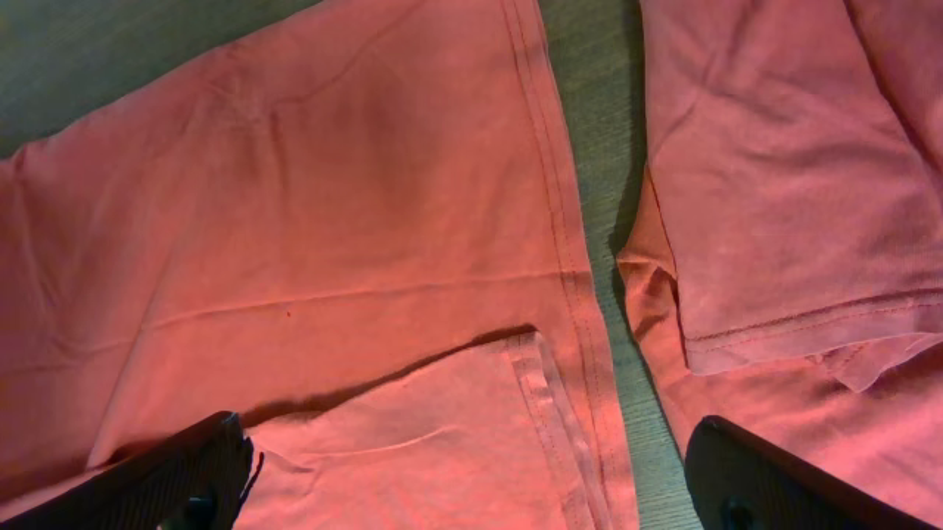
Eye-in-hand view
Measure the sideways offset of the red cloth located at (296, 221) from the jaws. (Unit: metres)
Left 0.095 metres
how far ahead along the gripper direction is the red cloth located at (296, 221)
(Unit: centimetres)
17.7 centimetres
